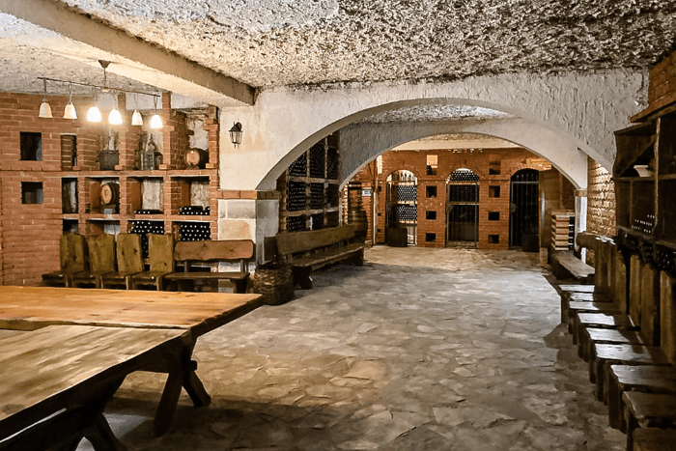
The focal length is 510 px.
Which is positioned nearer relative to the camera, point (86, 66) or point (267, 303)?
point (86, 66)

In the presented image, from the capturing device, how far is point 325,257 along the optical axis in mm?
8039

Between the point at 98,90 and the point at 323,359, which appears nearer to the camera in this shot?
the point at 323,359

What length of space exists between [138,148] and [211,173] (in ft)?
4.92

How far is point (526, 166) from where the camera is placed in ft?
42.2

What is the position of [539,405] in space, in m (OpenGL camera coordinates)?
(1.31, -1.17, -3.34)

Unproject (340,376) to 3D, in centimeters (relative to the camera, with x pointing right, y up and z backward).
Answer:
(2, -114, -389)

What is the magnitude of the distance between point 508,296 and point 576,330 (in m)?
2.42

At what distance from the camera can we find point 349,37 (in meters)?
4.34

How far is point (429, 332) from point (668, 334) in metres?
2.61

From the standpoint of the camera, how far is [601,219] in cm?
699

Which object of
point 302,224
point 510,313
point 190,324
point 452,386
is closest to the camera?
point 190,324

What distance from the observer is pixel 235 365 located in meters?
4.13

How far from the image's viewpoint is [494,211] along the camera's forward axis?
44.0 feet

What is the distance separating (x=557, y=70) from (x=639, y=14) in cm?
160

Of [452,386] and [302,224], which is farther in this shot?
[302,224]

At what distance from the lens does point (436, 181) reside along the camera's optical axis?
13828 mm

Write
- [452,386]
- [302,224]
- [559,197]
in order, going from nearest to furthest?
1. [452,386]
2. [302,224]
3. [559,197]

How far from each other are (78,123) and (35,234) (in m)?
1.71

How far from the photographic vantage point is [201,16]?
3.86 metres

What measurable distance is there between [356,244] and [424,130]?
2.46 m

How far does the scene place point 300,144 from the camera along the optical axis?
21.2ft

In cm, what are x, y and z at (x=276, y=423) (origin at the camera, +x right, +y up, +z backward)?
(-37, -119, -308)
